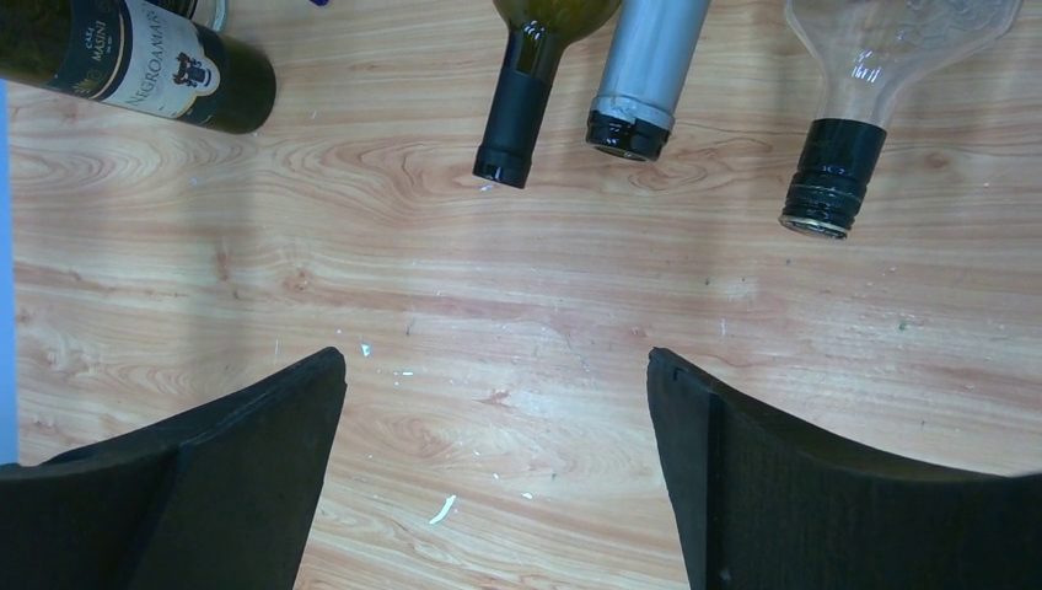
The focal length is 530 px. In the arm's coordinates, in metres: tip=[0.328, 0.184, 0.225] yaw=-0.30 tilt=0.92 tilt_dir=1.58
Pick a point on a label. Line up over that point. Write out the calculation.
Label: pixel (143, 64)
Going straight down, the gripper lands at: (627, 320)
Gap right in the picture ≈ -0.286 m
Gap up in the picture ≈ 0.163 m
Picture right, in the arm's axes = (cos(yaw), sin(yaw)) = (cos(-0.30), sin(-0.30)) = (0.955, -0.296)
Picture up, in the arm's axes = (-sin(yaw), cos(yaw)) = (0.296, 0.955)
Move = gap right × picture right + gap up × picture up = -0.286 × (0.955, -0.296) + 0.163 × (0.296, 0.955) = (-0.225, 0.240) m
Goal = tip + move = (0.328, 0.184) + (-0.225, 0.240) = (0.103, 0.424) m
Distance to move = √((-0.225)² + 0.240²) = 0.329 m
Lined up to begin with (within 0.02 m)? 0.329 ≥ 0.02, so no
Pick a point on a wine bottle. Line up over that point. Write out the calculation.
Wine bottle: pixel (660, 23)
Going straight down, the gripper lands at: (627, 320)
Gap right in the picture ≈ 0.041 m
Gap up in the picture ≈ 0.106 m
Picture right, in the arm's axes = (cos(yaw), sin(yaw)) = (cos(-0.30), sin(-0.30)) = (0.955, -0.296)
Picture up, in the arm's axes = (-sin(yaw), cos(yaw)) = (0.296, 0.955)
Move = gap right × picture right + gap up × picture up = 0.041 × (0.955, -0.296) + 0.106 × (0.296, 0.955) = (0.071, 0.089) m
Goal = tip + move = (0.328, 0.184) + (0.071, 0.089) = (0.399, 0.273) m
Distance to move = √(0.071² + 0.089²) = 0.114 m
Lined up to begin with (within 0.02 m)? 0.114 ≥ 0.02, so no
